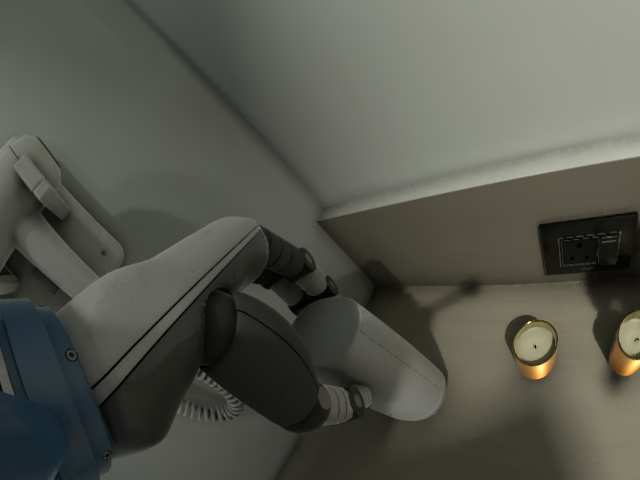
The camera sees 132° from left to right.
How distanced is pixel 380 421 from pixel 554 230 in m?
0.32

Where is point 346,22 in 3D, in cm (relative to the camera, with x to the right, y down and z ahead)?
(2.4, -19.9, 20.0)

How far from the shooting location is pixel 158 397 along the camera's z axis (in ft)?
0.21

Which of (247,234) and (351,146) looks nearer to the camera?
(247,234)

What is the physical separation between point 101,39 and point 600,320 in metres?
0.72

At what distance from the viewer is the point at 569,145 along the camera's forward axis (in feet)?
0.58

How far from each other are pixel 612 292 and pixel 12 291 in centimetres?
63.8

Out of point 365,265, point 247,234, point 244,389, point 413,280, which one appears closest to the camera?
point 244,389

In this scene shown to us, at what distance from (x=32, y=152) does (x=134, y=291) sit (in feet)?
0.60

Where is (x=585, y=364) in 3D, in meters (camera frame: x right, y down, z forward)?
(0.289, 0.136, 0.182)

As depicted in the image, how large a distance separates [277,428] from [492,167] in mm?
445

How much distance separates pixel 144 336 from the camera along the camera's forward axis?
0.217 feet

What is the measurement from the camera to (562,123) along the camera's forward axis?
0.546ft

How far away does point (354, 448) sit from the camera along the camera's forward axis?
0.997 ft

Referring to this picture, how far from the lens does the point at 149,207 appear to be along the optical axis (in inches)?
10.93

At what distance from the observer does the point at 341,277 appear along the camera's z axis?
0.46 metres

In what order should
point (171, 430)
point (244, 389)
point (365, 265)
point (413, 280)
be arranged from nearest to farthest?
point (244, 389), point (171, 430), point (413, 280), point (365, 265)

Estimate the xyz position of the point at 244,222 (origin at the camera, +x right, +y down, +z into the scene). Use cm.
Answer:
(-4.3, -1.0, 15.5)

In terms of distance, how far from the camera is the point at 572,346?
0.678 ft

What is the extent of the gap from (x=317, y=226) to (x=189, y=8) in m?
0.37

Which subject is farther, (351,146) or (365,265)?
(365,265)

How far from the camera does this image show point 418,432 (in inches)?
10.64
